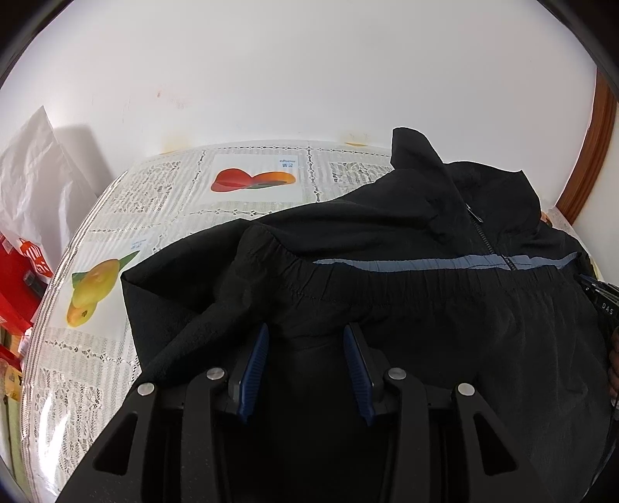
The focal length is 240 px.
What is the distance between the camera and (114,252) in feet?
0.50

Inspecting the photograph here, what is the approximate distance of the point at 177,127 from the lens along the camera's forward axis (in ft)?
0.80

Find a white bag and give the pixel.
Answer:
(31, 186)

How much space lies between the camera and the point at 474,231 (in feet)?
0.59

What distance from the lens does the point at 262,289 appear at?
0.369 feet

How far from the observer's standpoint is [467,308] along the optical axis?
127 mm

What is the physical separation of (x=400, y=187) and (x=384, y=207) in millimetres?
24

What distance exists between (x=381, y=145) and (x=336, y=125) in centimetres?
7.3

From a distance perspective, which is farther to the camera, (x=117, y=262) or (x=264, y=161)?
(x=264, y=161)

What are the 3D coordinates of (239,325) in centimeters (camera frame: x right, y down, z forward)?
(-3.0, 2.6, 9.9)

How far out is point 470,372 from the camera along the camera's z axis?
10.8 centimetres

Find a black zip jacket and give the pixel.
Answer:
(387,240)

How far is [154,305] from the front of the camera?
93 millimetres

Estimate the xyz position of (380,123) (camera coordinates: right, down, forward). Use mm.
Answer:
(99, -194, 269)

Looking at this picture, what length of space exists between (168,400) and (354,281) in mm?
104

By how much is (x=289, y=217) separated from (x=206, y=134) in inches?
8.83

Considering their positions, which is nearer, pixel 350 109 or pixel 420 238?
pixel 420 238

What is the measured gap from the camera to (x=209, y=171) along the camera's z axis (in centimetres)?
23.1

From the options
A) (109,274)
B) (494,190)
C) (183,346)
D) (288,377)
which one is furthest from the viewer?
(494,190)
